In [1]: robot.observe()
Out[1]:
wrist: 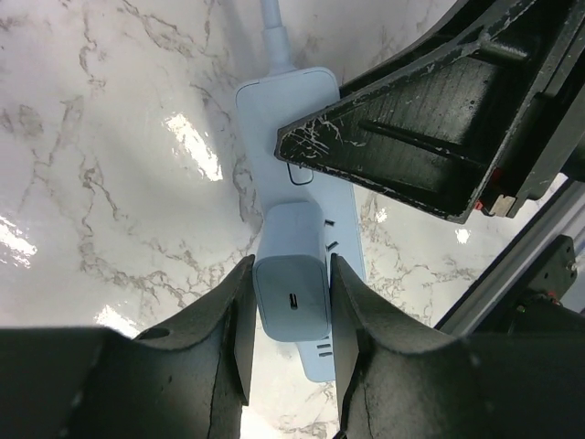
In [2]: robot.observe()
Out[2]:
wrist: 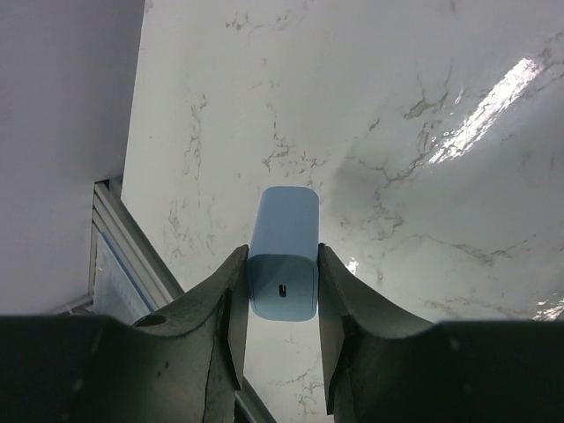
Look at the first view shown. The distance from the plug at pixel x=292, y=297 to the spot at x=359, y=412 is 58 millimeters.
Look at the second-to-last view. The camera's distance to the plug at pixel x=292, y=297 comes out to 134 millimeters.
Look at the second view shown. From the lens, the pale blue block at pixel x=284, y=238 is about 132 millimeters away.
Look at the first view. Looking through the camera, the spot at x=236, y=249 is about 194 millimeters away.
